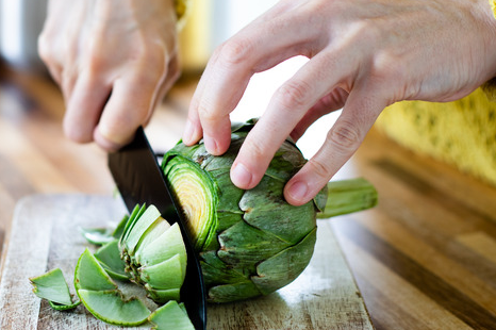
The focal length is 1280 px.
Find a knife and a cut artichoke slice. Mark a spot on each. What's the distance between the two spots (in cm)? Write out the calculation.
Knife: at (156, 193), depth ≈ 77.5 cm
Cut artichoke slice: at (153, 253), depth ≈ 73.5 cm
Offset in the image plane ≈ 3.5 cm
Depth offset = 77.5 - 73.5 = 4.0 cm
Distance = √(offset in the image plane² + depth offset²) = √(3.5² + 4.0²) = 5.3 cm
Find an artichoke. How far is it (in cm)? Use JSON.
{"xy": [251, 217], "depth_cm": 72.5}
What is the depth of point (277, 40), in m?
0.70
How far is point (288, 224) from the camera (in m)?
0.73
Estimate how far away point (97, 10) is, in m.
0.87
